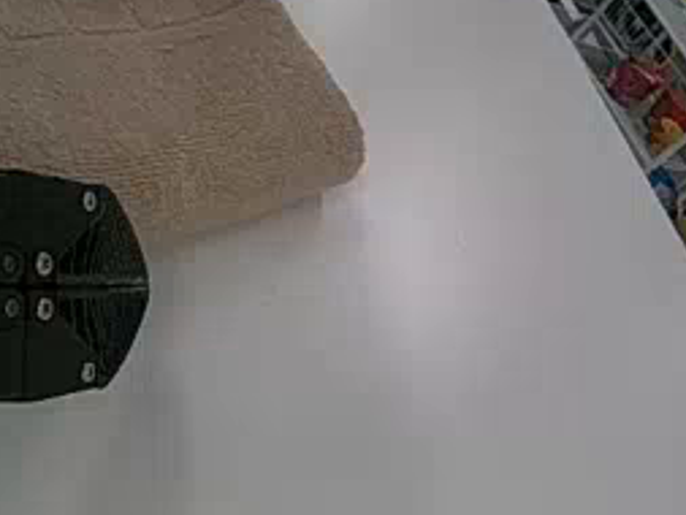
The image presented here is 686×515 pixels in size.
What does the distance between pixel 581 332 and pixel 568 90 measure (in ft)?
0.817

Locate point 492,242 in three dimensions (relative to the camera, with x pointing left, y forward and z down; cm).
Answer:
(-8.6, 34.0, -0.8)

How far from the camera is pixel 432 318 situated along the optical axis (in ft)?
0.942

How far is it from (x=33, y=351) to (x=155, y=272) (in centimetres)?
9.1

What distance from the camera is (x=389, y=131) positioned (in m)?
0.358

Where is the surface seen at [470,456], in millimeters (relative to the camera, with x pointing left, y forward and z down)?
(-55, 251, 87)

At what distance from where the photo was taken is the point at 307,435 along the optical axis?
0.741ft

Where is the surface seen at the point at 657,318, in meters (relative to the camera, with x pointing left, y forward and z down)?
(-0.198, 0.366, 0.038)

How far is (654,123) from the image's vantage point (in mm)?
1564

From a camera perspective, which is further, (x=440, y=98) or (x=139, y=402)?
(x=440, y=98)

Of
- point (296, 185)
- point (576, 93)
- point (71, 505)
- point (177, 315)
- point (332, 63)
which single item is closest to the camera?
point (71, 505)

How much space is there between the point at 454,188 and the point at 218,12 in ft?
0.531

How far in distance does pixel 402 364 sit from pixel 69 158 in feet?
0.544

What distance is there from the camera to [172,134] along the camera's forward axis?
0.847ft

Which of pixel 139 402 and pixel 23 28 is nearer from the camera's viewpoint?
pixel 139 402

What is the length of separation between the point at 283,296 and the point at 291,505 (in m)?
0.088

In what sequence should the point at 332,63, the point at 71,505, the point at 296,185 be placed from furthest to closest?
the point at 332,63 → the point at 296,185 → the point at 71,505

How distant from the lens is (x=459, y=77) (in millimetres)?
430

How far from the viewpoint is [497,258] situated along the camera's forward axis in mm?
334

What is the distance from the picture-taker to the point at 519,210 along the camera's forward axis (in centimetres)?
37.0

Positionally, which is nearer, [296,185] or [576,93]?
[296,185]

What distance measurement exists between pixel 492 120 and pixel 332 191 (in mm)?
166

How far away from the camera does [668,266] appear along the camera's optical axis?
0.407m
